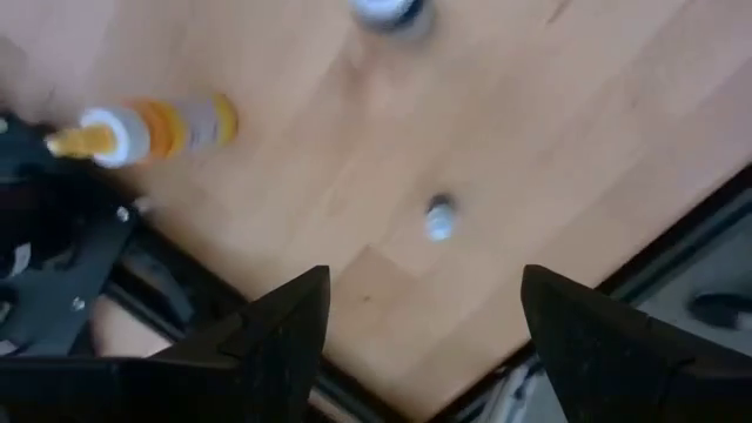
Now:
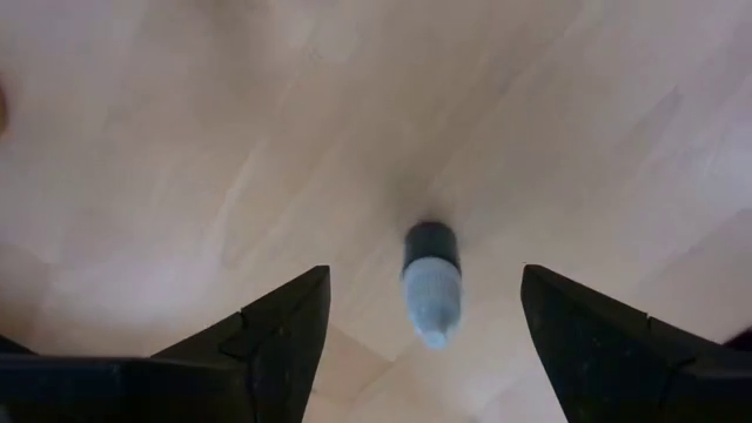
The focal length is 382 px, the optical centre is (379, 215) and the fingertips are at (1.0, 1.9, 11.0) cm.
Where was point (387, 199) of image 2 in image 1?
[422, 182]
